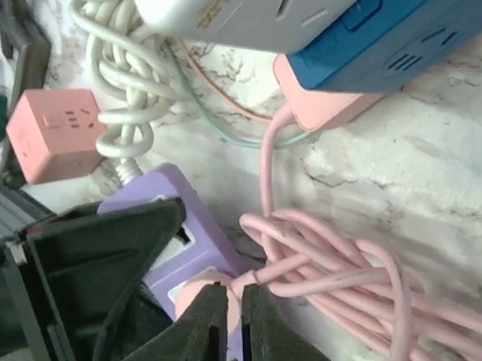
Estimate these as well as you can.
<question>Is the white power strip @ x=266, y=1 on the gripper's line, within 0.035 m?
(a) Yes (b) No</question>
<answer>b</answer>
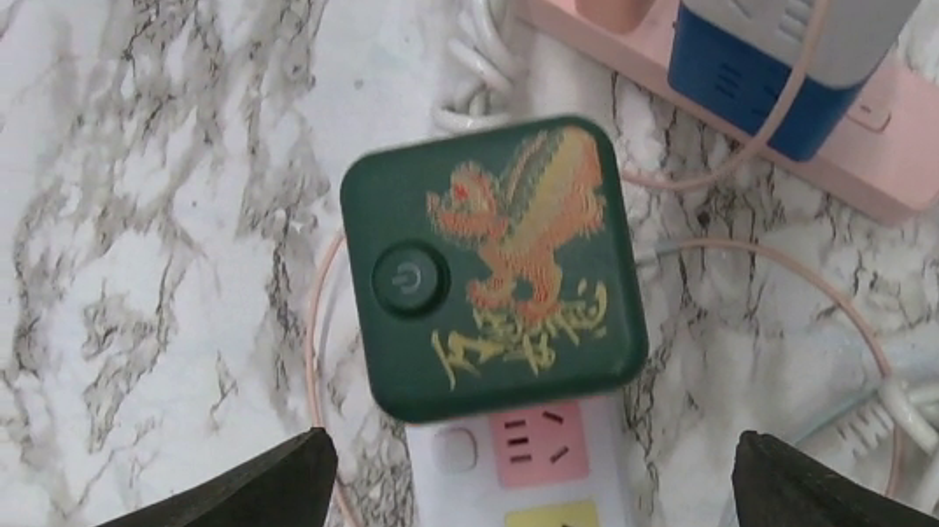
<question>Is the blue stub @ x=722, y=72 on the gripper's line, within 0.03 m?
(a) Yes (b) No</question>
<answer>b</answer>
